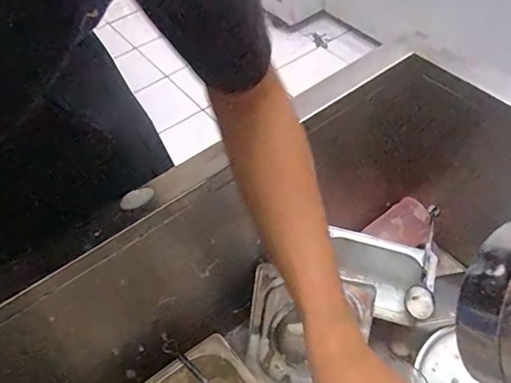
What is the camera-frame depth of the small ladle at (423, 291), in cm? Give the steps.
Opposite edges: (429, 206), (422, 321)
True size parallel to the image plane ~ 16.4 cm
Size in the image = sqrt((429 - 422)**2 + (321 - 206)**2) = 115 px
Focal length ~ 450 px
Distance = focal length * true size / size in the image = 450 * 16.4 / 115 = 64.2 cm
